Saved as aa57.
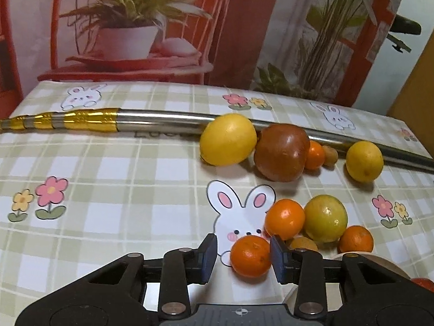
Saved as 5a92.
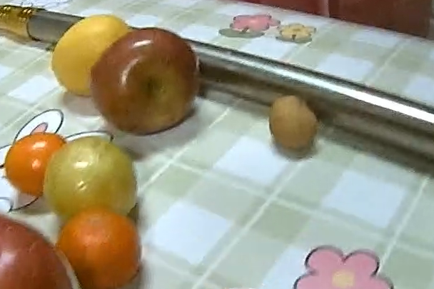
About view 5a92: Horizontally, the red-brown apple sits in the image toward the left.
